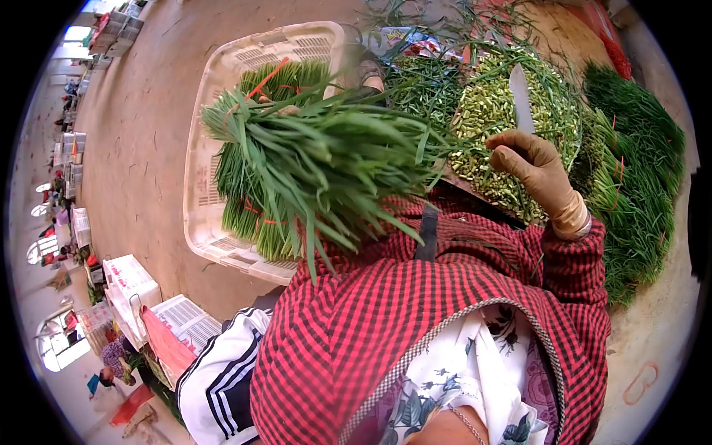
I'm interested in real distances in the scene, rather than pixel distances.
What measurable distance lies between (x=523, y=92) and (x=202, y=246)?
38.29 inches

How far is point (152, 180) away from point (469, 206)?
6.303 ft

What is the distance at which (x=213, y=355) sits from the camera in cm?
35.0

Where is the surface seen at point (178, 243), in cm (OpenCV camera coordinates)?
(-118.6, 11.5, 114.1)

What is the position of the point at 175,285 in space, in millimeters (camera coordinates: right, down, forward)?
(-1380, 450, 1249)

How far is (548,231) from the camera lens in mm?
240

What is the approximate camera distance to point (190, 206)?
0.582 metres

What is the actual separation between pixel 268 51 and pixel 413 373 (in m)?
0.825

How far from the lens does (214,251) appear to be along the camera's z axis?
0.590 metres

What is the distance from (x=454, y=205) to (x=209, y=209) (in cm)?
76.9

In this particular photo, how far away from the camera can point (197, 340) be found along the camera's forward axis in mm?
861

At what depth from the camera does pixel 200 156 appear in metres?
0.583

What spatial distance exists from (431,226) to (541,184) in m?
0.223

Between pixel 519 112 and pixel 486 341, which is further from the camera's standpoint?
pixel 519 112

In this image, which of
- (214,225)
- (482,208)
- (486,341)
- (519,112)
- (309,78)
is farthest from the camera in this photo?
(214,225)

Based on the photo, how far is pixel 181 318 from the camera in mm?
994

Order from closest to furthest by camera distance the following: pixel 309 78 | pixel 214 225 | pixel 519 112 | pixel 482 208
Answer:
pixel 519 112 < pixel 482 208 < pixel 309 78 < pixel 214 225

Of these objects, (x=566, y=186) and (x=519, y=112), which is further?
(x=519, y=112)

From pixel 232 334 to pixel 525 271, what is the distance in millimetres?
597

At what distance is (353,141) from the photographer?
220 mm

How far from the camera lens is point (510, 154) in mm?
213

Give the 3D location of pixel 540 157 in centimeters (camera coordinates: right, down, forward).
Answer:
(20.6, -7.8, 18.9)

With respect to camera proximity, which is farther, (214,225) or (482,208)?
(214,225)
